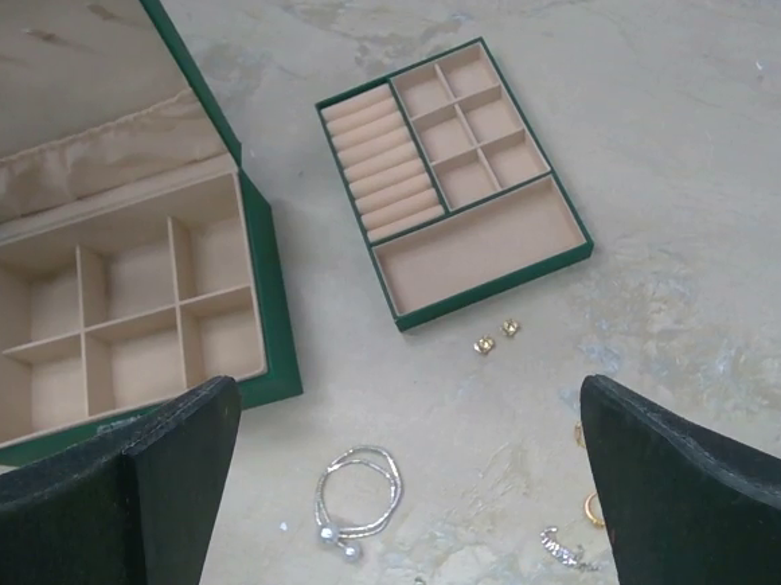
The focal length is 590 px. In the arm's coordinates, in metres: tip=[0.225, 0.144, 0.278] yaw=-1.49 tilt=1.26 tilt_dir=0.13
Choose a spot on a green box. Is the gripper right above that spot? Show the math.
Green box: at (270, 309)
Spot straight below the gripper: (474, 486)
Error right in the image ≈ -0.140 m
Error up in the image ≈ 0.121 m
Image right, in the arm's axes = (cos(yaw), sin(yaw)) = (cos(-1.49), sin(-1.49)) = (0.081, -0.997)
Image up, in the arm's axes = (-sin(yaw), cos(yaw)) = (0.997, 0.081)
Move = error right × image right + error up × image up = -0.140 × (0.081, -0.997) + 0.121 × (0.997, 0.081) = (0.109, 0.149) m
New position = tip + move = (0.225, 0.144) + (0.109, 0.149) = (0.334, 0.293) m
Length of the move = √(0.109² + 0.149²) = 0.185 m
Lined up (within 0.02 m)? 0.185 ≥ 0.02, so no
